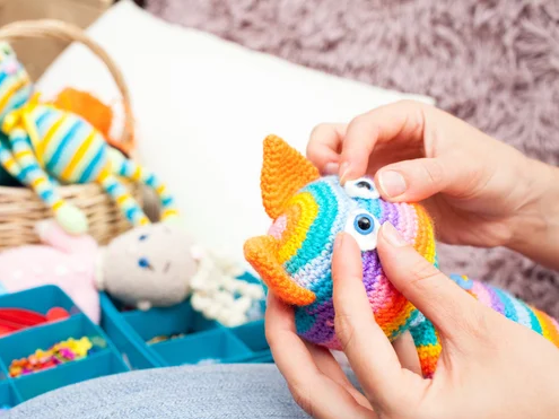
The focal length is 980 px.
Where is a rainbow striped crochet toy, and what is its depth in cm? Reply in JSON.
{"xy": [36, 132], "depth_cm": 102.6}
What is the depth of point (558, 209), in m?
0.797
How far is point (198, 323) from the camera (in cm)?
98.5
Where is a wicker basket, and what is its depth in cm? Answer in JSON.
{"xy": [17, 206], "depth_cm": 101.4}
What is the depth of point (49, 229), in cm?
100.4
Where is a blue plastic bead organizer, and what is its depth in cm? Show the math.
Pixel: (177, 348)
Edge pixels: (101, 325), (268, 346)
Apparent size = sqrt((268 - 101)^2 + (346 - 325)^2) = 168 px
Real size ≈ 15.8 cm
Distance = focal length * real size / apparent size = 980 * 15.8 / 168 = 92.2 cm
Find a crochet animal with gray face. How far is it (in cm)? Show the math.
Pixel: (148, 267)
Edge pixels: (96, 277), (194, 256)
Apparent size = sqrt((194 - 96)^2 + (277 - 256)^2) = 100 px
Real size ≈ 9.7 cm
Distance = focal length * real size / apparent size = 980 * 9.7 / 100 = 95.1 cm
